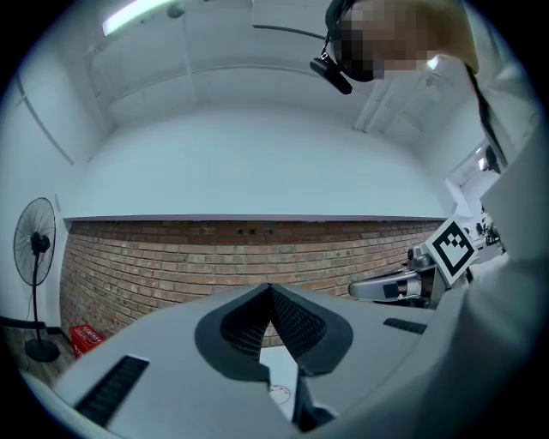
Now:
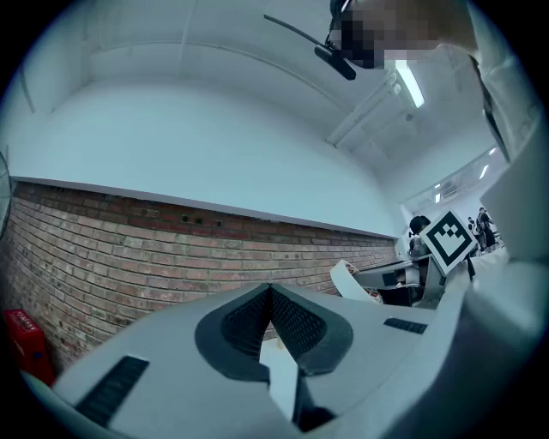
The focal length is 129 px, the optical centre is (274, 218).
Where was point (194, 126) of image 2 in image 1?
[228, 147]
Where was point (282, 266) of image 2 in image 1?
[335, 264]
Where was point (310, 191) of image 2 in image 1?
[351, 185]
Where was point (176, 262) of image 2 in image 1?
[237, 271]
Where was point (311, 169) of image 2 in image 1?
[347, 162]
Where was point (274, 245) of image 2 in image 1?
[325, 245]
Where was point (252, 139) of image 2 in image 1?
[284, 146]
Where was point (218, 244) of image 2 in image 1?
[273, 250]
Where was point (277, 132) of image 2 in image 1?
[304, 133]
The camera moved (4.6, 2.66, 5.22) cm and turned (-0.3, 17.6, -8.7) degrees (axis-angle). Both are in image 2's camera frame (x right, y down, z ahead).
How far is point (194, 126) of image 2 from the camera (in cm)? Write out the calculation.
Match in image 1: (228, 147)
Lens distortion: too large to triangulate
Depth by eye ~ 75.9 cm
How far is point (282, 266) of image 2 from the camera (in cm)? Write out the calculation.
Match in image 1: (335, 264)
Lens distortion: small
Without the rotation = (335, 264) rotated by (0.3, -17.6, 8.7) degrees = (285, 265)
Parallax in x = 285 - 282 = 3 px, too small to triangulate
Depth by eye ~ 84.9 cm
